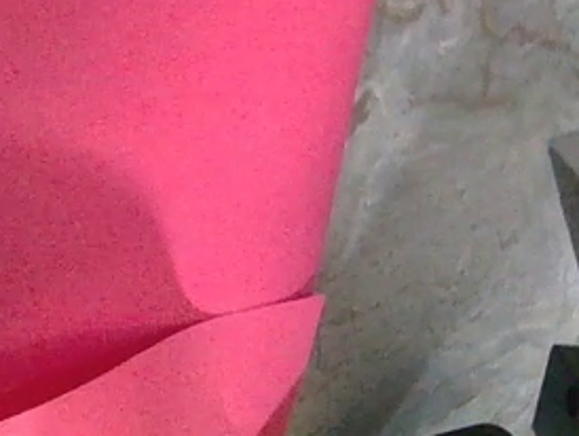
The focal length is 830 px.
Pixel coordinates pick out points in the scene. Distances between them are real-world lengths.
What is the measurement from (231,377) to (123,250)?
3.7cm

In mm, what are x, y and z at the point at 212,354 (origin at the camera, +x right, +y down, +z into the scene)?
(-13, 22, 137)

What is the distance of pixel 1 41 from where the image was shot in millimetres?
92

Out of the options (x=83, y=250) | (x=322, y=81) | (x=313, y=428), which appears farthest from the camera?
(x=313, y=428)

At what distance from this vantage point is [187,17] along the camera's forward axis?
111 mm

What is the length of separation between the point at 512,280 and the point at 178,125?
14.3 cm

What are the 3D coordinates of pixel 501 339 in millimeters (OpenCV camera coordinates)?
(60, 34, 241)

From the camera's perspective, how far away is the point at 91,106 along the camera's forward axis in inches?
4.10

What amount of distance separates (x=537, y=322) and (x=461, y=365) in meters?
0.046

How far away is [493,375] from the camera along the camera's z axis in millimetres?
244

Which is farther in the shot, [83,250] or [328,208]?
[328,208]

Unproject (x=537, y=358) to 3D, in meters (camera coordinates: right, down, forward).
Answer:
(0.078, 0.044, 0.269)

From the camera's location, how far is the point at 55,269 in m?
0.108

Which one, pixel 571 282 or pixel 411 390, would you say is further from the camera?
pixel 571 282

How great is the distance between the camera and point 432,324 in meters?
0.203

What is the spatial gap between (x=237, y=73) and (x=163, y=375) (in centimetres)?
4.8

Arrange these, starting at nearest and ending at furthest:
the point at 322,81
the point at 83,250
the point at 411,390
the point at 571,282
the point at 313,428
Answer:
the point at 83,250
the point at 322,81
the point at 313,428
the point at 411,390
the point at 571,282

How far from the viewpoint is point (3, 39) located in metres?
0.092

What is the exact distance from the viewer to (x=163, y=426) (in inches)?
5.26

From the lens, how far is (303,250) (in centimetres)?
14.9

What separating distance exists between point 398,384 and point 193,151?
10.2 cm

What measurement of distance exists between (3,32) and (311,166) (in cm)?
6.4

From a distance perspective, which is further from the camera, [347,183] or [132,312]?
[347,183]
